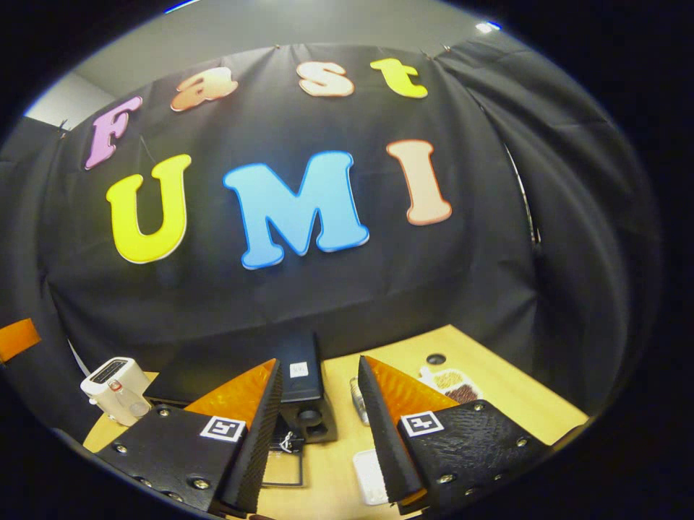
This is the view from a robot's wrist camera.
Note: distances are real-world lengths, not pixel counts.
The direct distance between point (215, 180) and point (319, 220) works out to 31.2 cm.
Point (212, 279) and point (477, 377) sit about 73.7 cm from each other.
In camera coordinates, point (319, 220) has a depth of 60.4 cm.
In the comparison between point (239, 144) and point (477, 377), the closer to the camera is point (477, 377).
